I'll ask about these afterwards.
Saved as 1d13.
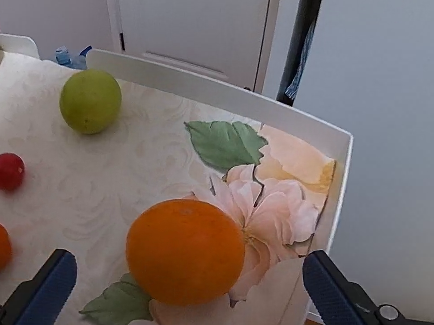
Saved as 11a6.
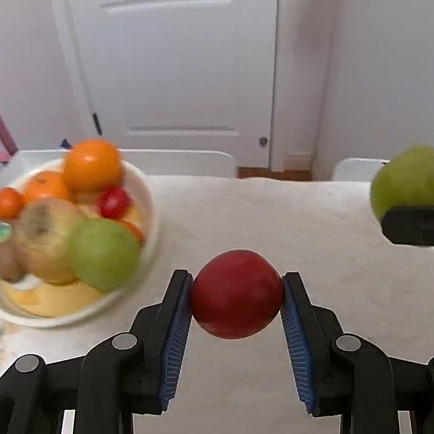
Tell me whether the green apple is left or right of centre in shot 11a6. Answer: right
